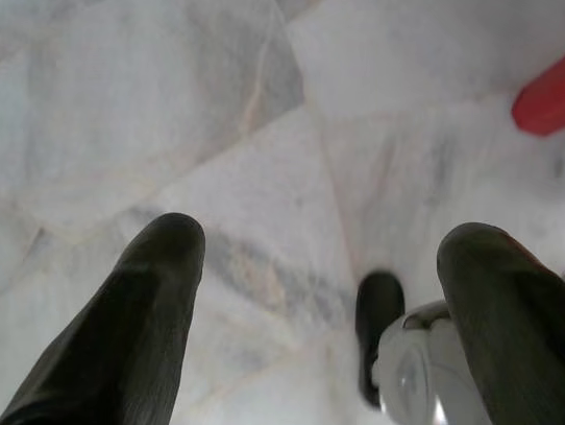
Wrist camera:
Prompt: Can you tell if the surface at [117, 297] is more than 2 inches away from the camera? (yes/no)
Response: Yes

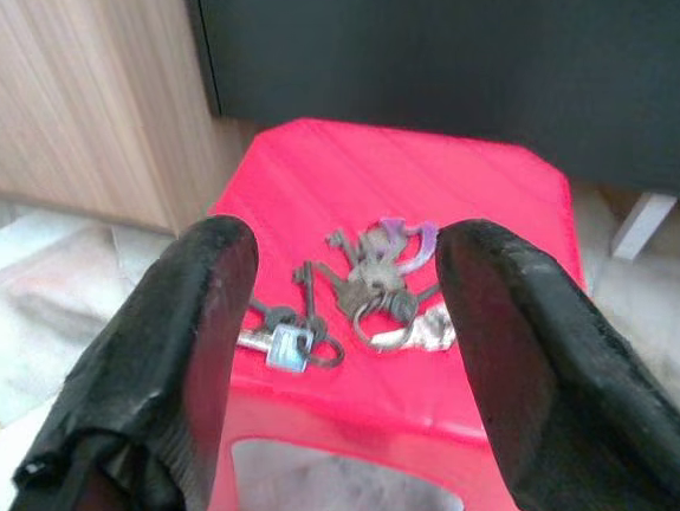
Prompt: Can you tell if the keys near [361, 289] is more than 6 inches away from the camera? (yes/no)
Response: Yes

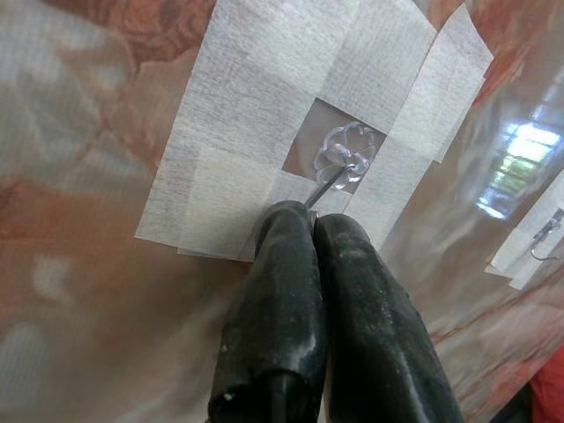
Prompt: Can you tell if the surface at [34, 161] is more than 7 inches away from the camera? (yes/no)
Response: No

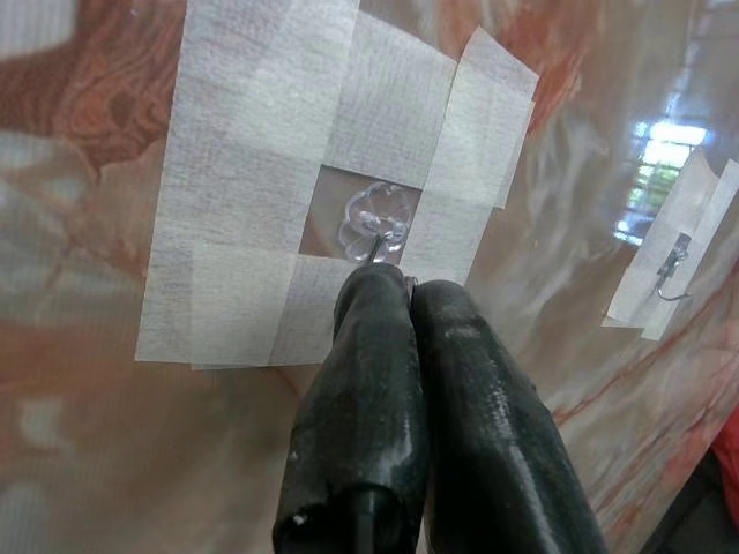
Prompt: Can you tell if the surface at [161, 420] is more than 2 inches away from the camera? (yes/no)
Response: Yes

